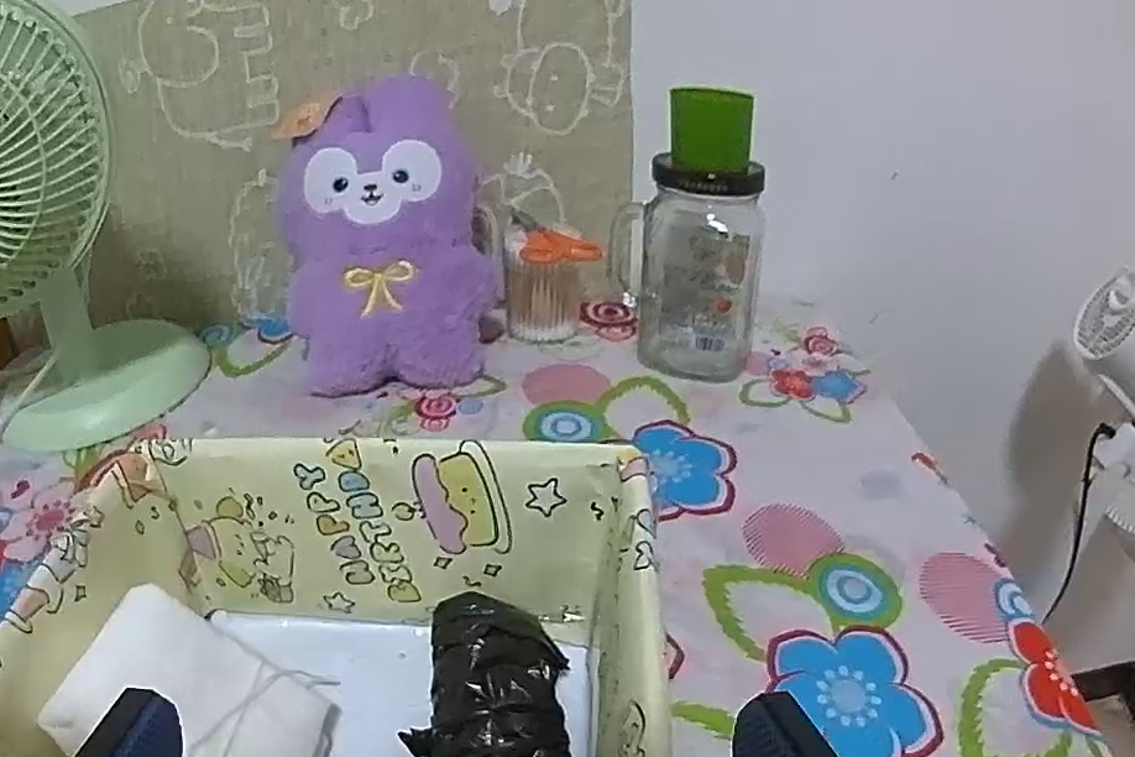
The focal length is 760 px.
Side to side, the width of the purple plush toy is about 12.0 cm.
Between the purple plush toy and the white cloth at pixel (251, 719), the one more in the foreground is the white cloth.
The estimated distance from the white cloth at pixel (251, 719) to the purple plush toy at pixel (375, 205) is 33.3 cm.
